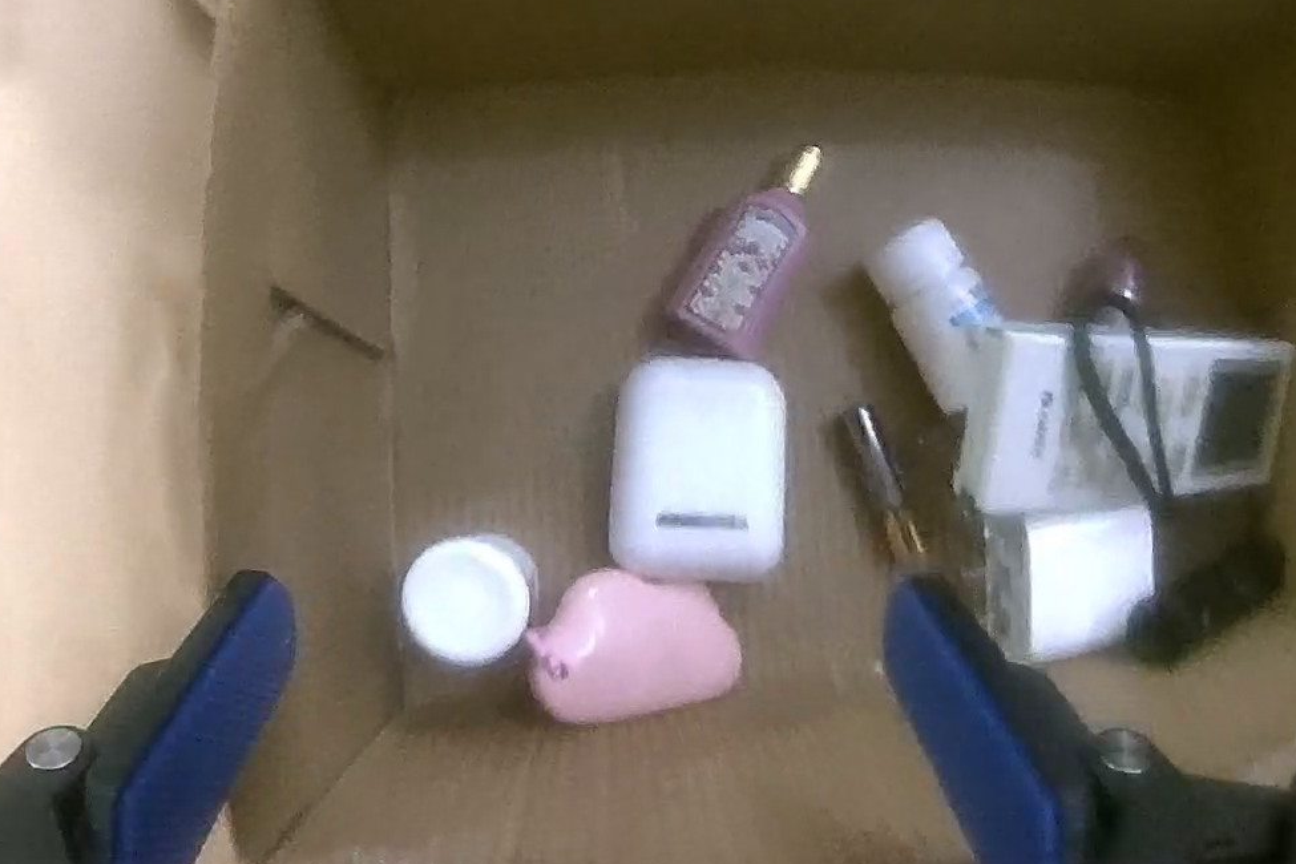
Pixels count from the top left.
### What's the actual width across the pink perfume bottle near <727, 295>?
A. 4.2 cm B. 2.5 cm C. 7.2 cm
B

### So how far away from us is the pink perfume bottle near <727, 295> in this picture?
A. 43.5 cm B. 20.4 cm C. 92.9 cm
B

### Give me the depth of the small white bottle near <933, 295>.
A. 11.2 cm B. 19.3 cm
B

